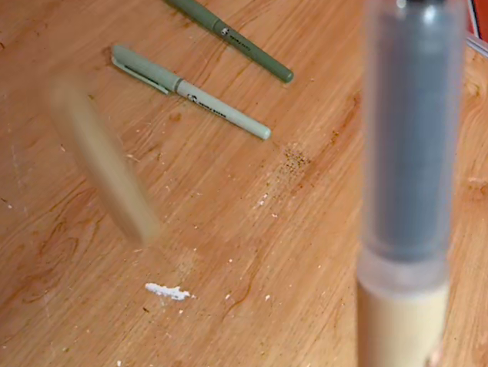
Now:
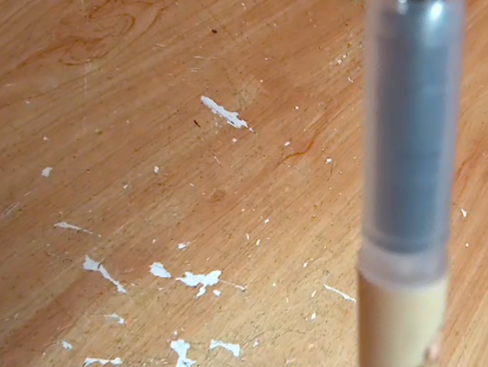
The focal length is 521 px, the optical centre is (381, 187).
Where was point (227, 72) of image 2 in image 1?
[164, 253]
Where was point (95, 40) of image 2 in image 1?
[48, 271]
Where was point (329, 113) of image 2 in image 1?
[260, 254]
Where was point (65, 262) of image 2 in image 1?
out of view
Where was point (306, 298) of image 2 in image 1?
out of view
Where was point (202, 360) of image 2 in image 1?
out of view
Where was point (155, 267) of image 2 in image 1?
out of view
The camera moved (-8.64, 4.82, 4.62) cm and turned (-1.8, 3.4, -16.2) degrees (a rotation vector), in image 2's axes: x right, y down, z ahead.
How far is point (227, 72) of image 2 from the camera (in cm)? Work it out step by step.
Same point in image 1: (164, 253)
Lens distortion: small, but non-square pixels can throw off triangulation
Depth by eye ≈ 30.7 cm
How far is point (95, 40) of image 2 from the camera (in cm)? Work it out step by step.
Same point in image 1: (48, 271)
Lens distortion: small, but non-square pixels can throw off triangulation
Depth by eye ≈ 27.4 cm
